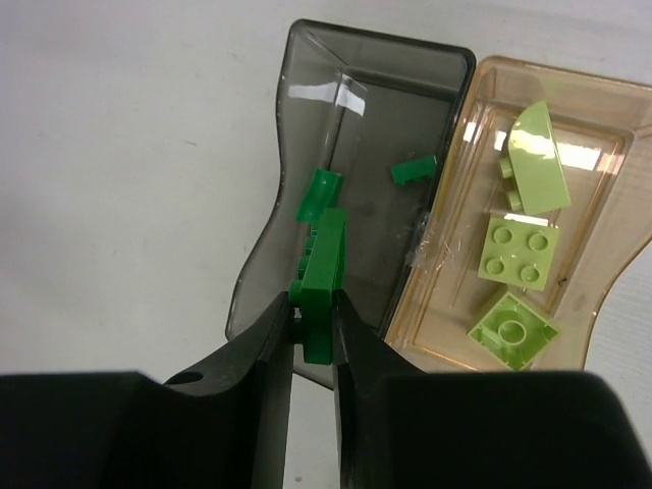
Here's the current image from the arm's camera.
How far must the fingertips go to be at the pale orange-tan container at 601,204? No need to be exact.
Around 15 centimetres
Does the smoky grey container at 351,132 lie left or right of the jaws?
Right
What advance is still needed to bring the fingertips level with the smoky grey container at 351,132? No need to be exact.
Around 12 centimetres
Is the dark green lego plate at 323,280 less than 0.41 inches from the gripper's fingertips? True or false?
False
